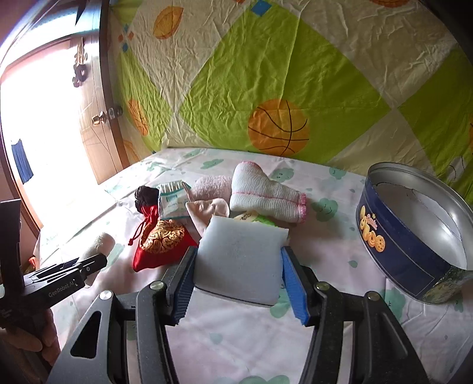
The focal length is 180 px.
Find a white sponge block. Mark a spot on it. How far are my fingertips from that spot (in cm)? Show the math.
Where the fingertips would meet: at (240, 253), depth ≈ 12.9 cm
White sponge block: at (239, 263), depth ≈ 10.7 cm
Ahead = object depth - fingertip depth = 10.7 - 12.9 = -2.2 cm
Right of the fingertips ≈ -0.1 cm
Down from the fingertips ≈ 0.0 cm
Straight-line distance = sqrt(ahead^2 + right^2 + down^2) = sqrt((-2.2)^2 + (-0.1)^2 + 0.0^2) = 2.2 cm
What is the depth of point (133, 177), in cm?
45.4
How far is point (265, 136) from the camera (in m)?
0.401
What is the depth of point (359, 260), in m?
0.179
